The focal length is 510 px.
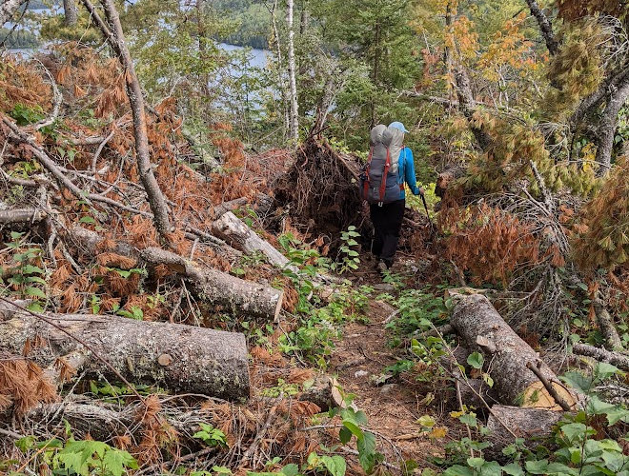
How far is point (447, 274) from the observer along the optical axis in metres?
6.89

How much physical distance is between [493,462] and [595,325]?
10.4 feet

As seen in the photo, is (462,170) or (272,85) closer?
(462,170)

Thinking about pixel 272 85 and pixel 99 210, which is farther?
pixel 272 85

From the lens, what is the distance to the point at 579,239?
4867 millimetres

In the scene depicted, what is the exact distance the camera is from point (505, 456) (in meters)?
3.29

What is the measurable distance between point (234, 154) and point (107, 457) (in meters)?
5.86

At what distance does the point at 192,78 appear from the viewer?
1333 centimetres

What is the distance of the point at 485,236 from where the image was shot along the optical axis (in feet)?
18.6

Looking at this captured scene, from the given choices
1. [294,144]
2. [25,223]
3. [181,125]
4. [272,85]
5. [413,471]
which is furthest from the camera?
[272,85]

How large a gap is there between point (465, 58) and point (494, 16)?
31.4 feet

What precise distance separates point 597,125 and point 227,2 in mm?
17329

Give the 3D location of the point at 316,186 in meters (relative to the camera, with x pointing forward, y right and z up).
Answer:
(7.62, 0.04, 0.77)

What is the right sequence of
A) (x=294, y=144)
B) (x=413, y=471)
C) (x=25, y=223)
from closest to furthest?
(x=413, y=471), (x=25, y=223), (x=294, y=144)

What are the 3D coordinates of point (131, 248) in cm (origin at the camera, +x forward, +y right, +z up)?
(488, -174, -10)

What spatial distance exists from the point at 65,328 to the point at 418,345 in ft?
8.44

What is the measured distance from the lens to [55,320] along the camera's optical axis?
3.57m

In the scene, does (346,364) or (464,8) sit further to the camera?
(464,8)

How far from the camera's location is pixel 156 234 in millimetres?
5145

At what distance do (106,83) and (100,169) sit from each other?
2.04 metres

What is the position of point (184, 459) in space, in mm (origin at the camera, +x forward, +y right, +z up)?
(3209, -813, -1385)

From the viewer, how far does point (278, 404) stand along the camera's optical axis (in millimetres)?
3697

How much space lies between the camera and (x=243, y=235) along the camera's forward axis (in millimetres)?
6012
